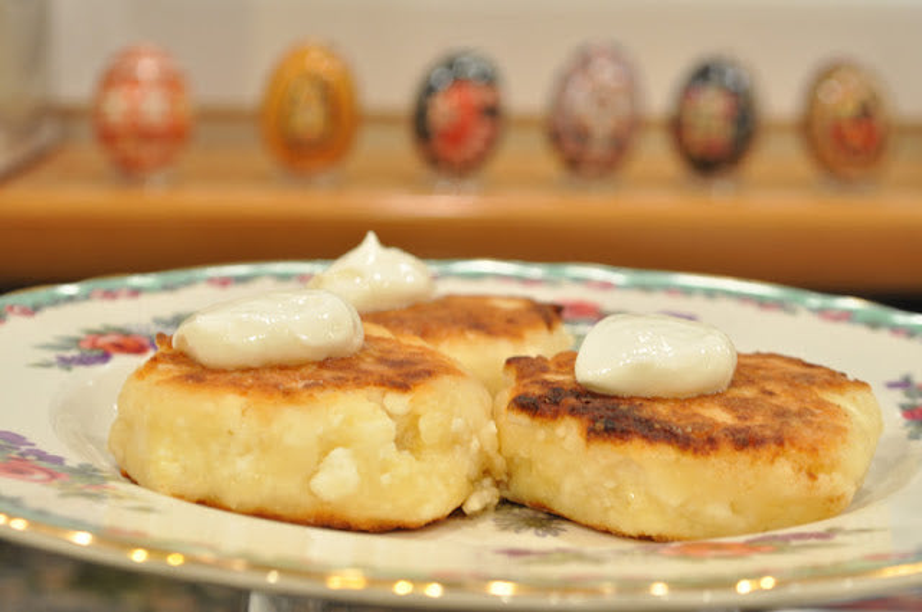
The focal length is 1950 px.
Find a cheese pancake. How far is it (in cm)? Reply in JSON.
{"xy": [314, 437], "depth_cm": 42.7}
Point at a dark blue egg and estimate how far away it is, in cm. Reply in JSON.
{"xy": [715, 117], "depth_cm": 84.1}
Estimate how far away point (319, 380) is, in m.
0.44
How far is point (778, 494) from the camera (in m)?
0.43
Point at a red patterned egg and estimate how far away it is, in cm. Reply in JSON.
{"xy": [141, 110], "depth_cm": 81.2}
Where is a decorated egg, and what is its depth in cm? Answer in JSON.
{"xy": [594, 111], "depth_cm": 83.0}
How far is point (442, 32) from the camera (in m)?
0.98
